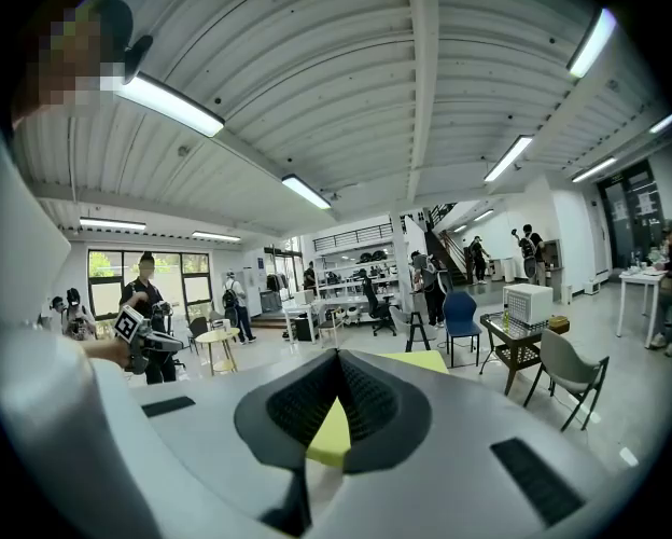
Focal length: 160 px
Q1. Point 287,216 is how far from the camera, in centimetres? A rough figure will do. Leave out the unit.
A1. 451

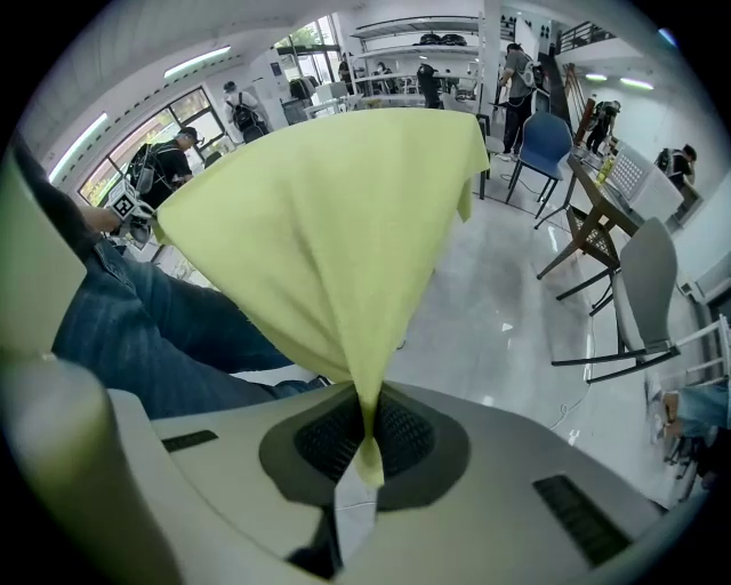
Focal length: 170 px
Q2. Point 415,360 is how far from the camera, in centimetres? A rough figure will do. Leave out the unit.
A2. 102

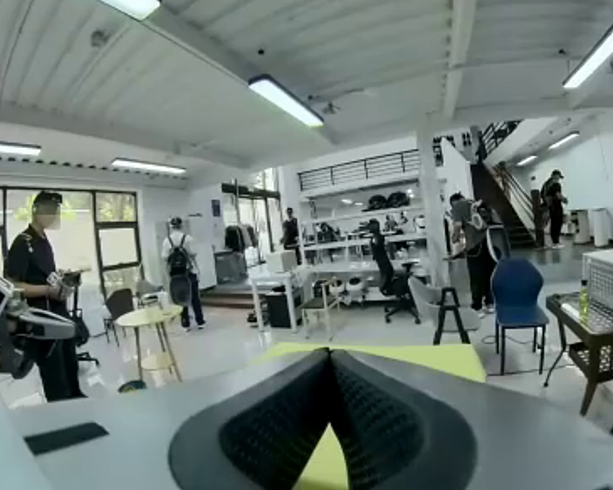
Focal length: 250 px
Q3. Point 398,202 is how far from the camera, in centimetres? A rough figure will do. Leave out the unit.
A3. 415

